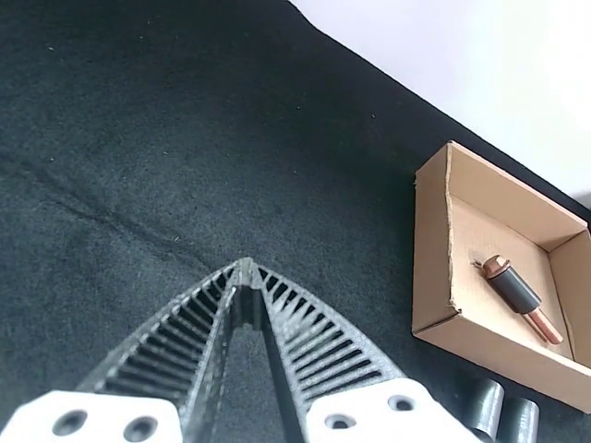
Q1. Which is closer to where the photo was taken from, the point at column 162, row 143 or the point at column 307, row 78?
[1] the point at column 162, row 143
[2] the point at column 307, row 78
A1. 1

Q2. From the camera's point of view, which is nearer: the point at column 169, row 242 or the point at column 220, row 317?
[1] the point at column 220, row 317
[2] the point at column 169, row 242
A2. 1

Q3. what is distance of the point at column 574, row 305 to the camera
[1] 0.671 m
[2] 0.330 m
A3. 2

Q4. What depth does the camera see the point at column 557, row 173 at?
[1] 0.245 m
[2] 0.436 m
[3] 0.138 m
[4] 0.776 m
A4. 2

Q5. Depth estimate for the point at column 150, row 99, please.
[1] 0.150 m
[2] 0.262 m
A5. 2

